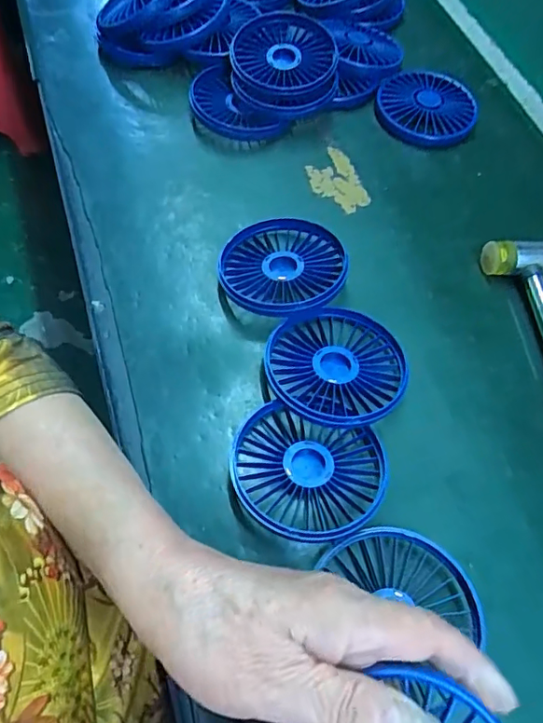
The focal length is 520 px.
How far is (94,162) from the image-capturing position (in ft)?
1.34

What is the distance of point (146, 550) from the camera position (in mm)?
207

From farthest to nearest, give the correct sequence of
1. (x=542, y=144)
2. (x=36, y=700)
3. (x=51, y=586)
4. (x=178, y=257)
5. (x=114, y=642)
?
1. (x=542, y=144)
2. (x=178, y=257)
3. (x=114, y=642)
4. (x=51, y=586)
5. (x=36, y=700)

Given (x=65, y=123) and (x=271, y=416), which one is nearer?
(x=271, y=416)

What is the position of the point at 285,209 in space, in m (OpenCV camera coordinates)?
(0.010, -0.116, 0.395)

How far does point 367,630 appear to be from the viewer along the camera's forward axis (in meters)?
0.19

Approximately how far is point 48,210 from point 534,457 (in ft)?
4.10

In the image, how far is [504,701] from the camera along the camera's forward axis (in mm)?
198

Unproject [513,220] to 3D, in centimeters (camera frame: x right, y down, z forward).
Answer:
(19.3, -11.3, 41.5)

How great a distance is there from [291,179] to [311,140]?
52mm

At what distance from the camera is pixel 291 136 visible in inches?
17.38

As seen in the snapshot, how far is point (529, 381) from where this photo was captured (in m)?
0.34

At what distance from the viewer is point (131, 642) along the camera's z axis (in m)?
0.29

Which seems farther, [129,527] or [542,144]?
[542,144]

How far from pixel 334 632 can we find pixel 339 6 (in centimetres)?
54.8

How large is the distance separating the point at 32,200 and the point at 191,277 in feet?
3.59

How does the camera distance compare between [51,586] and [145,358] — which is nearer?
[51,586]

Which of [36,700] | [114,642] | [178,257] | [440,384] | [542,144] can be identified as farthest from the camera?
[542,144]

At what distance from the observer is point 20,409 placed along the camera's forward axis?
0.853 ft

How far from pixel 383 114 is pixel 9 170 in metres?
1.12

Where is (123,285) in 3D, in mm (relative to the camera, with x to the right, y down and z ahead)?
(-103, -53, 362)

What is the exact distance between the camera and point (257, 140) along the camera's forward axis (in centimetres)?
43.3

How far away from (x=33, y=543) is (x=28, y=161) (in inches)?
50.93
